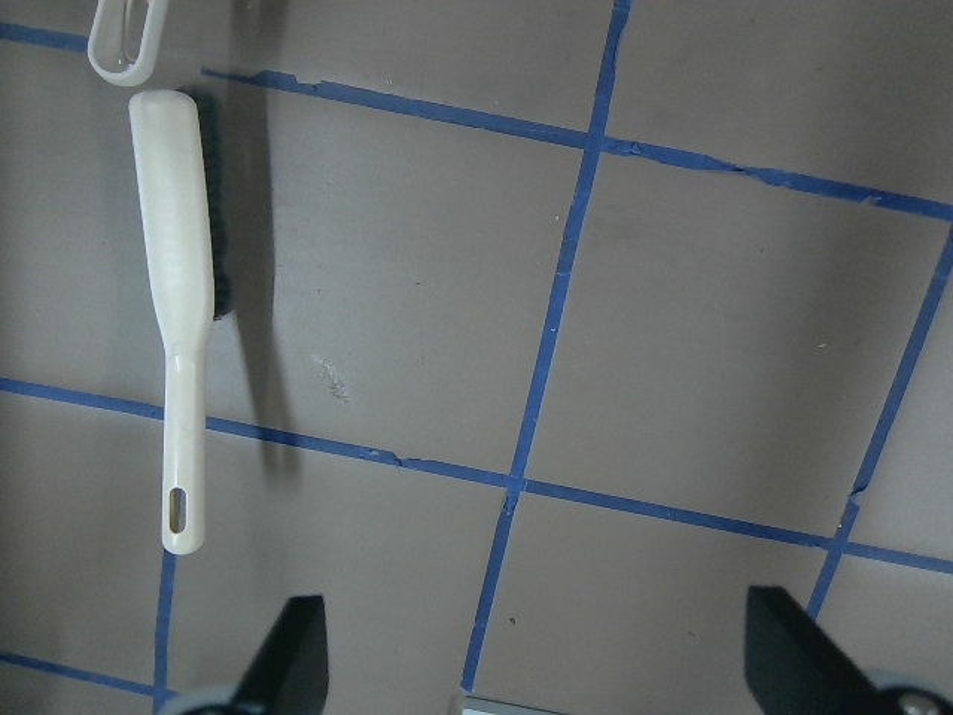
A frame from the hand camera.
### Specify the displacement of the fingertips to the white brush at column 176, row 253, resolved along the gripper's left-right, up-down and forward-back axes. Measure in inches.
7.5 inches to the left, 3.6 inches up and 10.2 inches forward.

